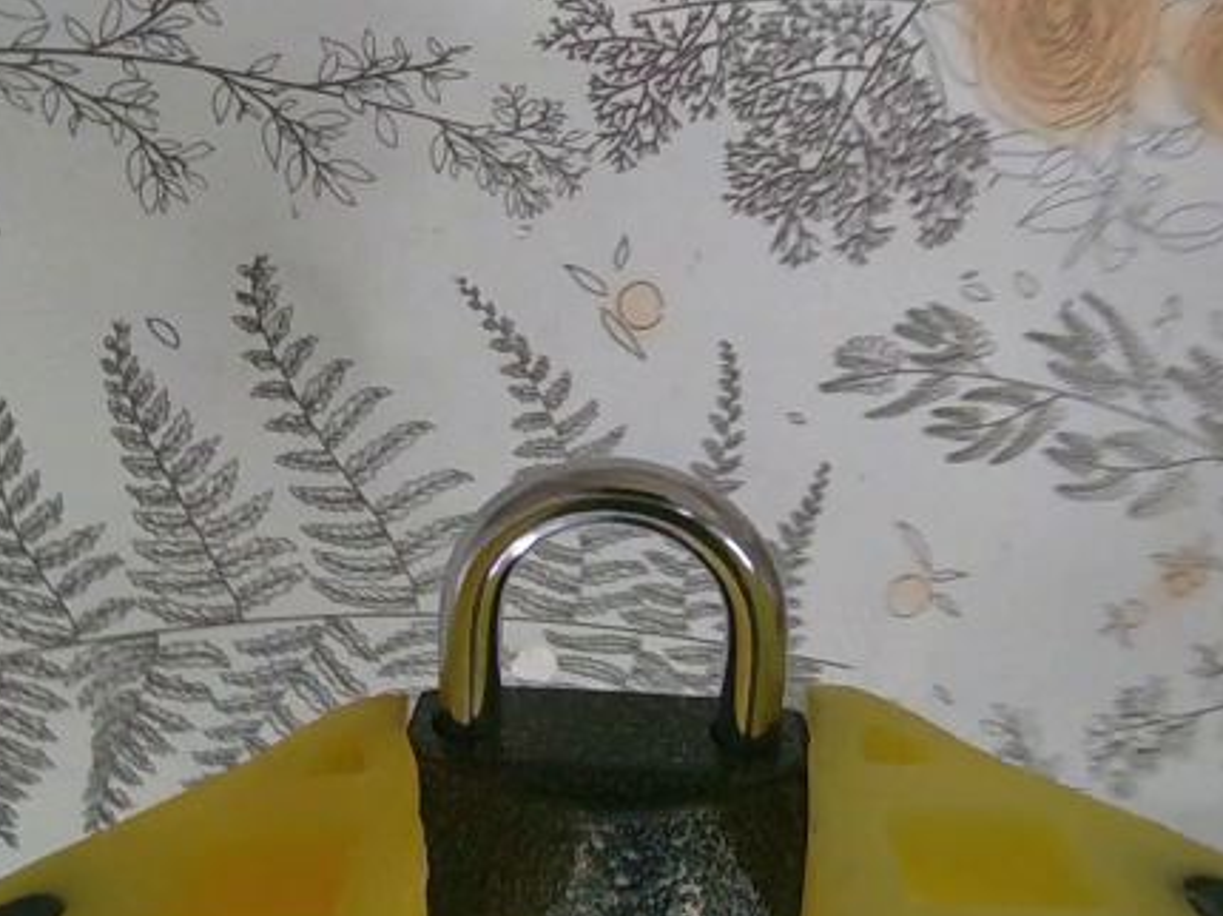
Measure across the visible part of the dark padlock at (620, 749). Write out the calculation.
True size ≈ 2.9 cm
Edge pixels: (413, 749), (806, 749)
Size in the image = 806 - 413 = 393 px
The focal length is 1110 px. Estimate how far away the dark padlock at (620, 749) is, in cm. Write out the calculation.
Depth = focal length × true size / size in the image = 1110 × 2.9 / 393 = 8.2 cm
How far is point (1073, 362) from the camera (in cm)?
19.9
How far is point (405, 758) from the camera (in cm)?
8.1
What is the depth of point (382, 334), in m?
0.158
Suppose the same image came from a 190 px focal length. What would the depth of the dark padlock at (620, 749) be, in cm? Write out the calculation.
Depth = focal length × true size / size in the image = 190 × 2.9 / 393 = 1.4 cm
